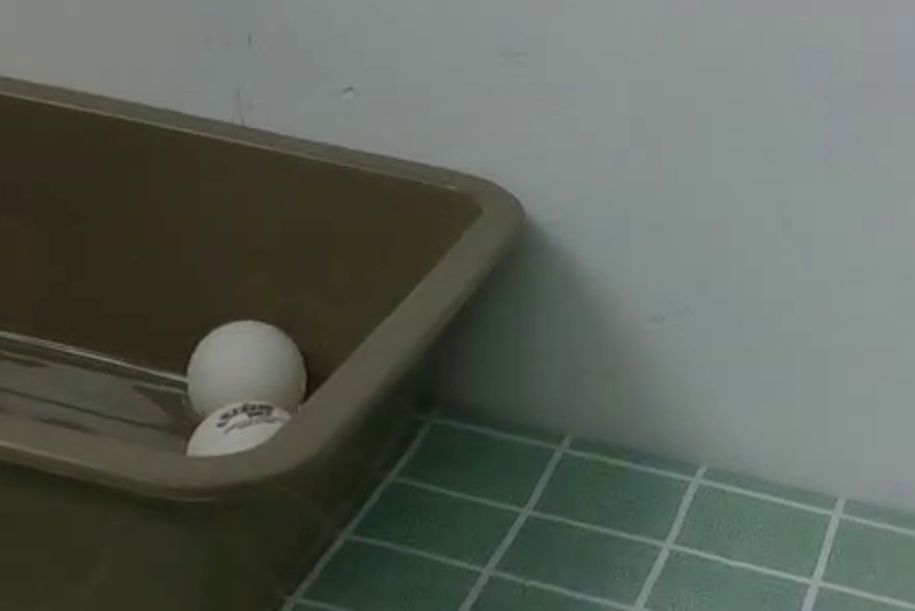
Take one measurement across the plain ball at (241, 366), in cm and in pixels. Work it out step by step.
Physical size ≈ 3.8 cm
Endpoints: (188, 373), (303, 360)
Apparent size = √((303 − 188)² + (373 − 360)²) = 116 px
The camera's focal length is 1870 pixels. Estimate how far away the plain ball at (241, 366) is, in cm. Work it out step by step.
Depth = focal length × physical size / apparent size = 1870 × 3.8 / 116 = 61.3 cm
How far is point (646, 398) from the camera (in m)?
0.65
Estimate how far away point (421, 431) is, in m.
0.66
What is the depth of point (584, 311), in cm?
64.6
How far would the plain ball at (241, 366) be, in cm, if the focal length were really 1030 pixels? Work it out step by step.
Depth = focal length × physical size / apparent size = 1030 × 3.8 / 116 = 33.7 cm
